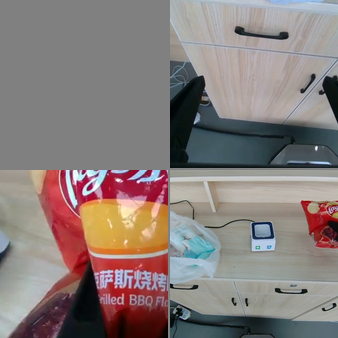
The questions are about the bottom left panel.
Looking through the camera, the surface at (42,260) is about 0.303 meters away.
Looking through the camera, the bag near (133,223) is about 0.065 meters away.
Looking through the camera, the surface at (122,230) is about 0.066 meters away.
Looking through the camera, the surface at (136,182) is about 0.066 meters away.
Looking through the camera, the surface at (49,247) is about 0.314 meters away.
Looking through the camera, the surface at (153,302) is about 0.067 meters away.
